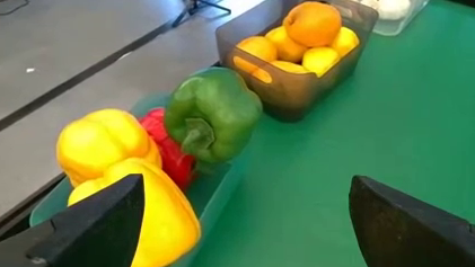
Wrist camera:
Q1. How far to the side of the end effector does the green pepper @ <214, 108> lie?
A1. Something like 0.012 metres to the left.

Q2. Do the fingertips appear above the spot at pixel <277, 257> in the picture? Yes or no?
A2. Yes.

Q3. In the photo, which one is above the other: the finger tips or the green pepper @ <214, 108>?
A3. In the photo, the green pepper @ <214, 108> is above the finger tips.

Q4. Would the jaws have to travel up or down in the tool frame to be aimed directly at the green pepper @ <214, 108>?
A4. Move the gripper down.

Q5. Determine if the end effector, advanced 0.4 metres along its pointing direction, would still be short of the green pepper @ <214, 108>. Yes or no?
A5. No.

